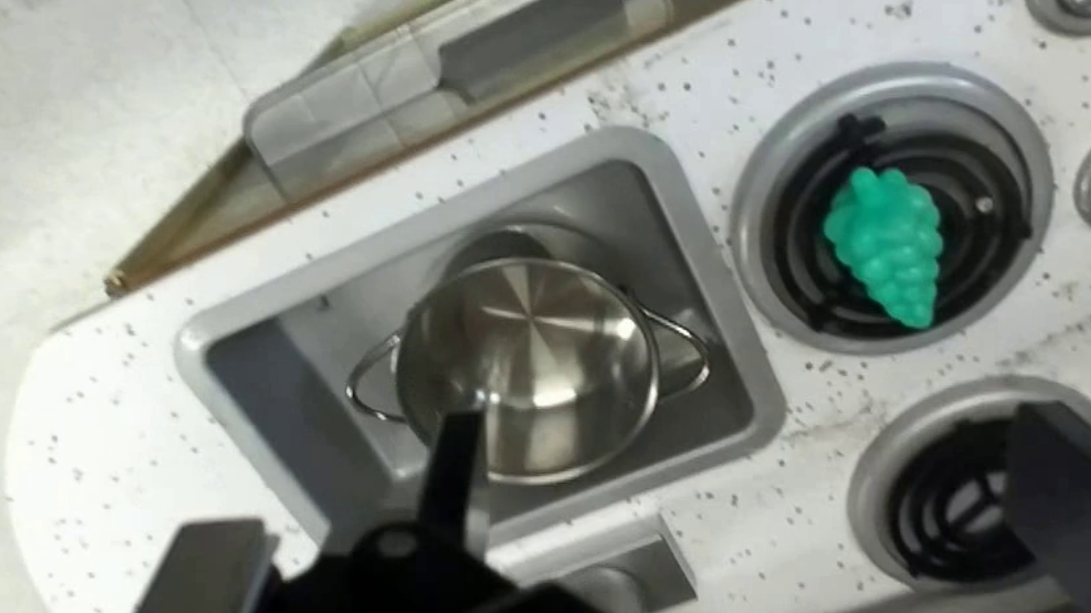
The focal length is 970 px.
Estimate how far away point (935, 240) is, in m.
0.38
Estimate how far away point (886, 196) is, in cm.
37.3
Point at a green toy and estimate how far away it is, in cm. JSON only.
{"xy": [891, 245], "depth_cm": 37.2}
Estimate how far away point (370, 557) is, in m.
0.11
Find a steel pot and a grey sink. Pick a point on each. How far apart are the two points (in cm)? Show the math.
Steel pot: at (532, 362), depth ≈ 50.9 cm
Grey sink: at (761, 409), depth ≈ 47.2 cm
Difference across the image ≈ 11.6 cm
Depth difference = 50.9 - 47.2 = 3.7 cm
Distance = sqrt(difference across the image^2 + depth difference^2) = sqrt(11.6^2 + 3.7^2) = 12.2 cm
